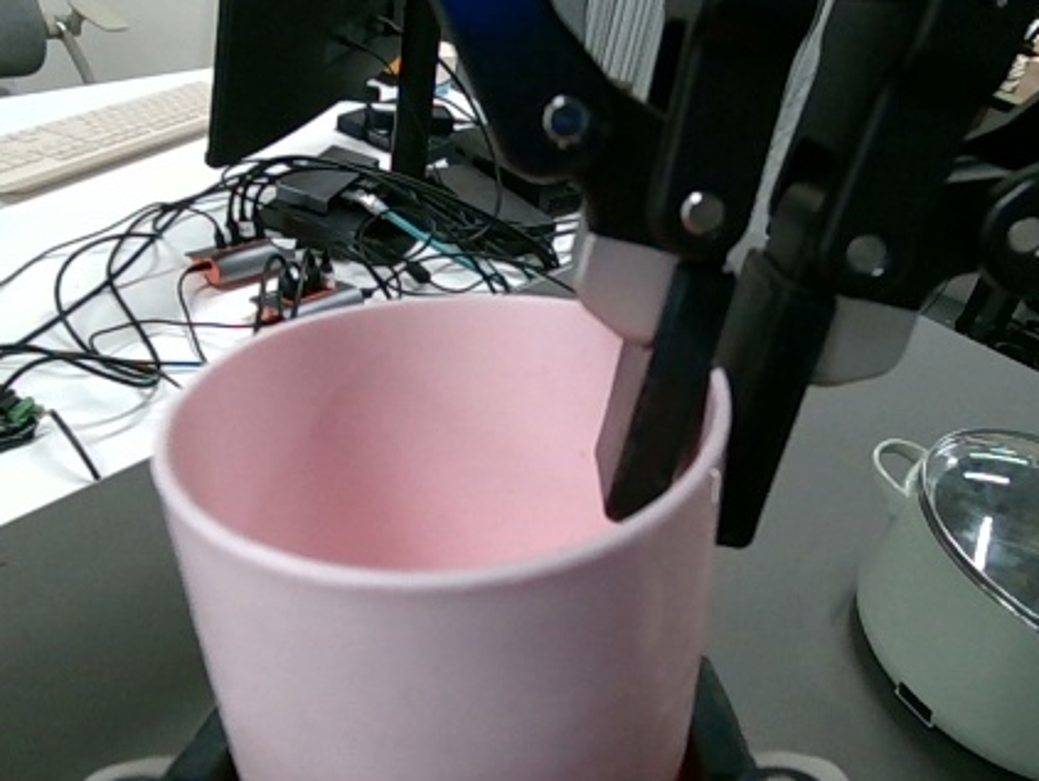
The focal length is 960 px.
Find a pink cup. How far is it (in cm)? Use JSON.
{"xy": [454, 654], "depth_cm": 8.4}
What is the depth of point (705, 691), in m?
0.14
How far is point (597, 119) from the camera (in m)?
0.10
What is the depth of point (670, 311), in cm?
11.2
